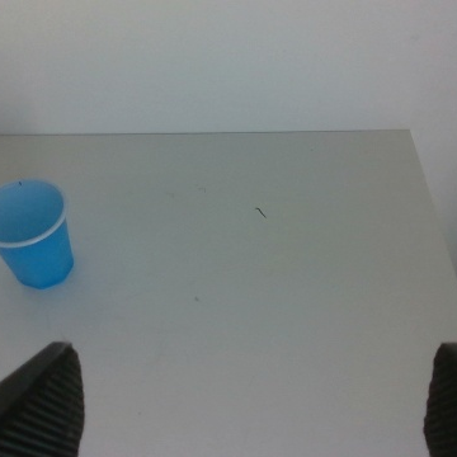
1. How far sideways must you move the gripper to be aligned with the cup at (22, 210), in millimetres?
184 millimetres left
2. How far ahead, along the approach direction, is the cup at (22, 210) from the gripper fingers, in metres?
roughly 0.367 metres
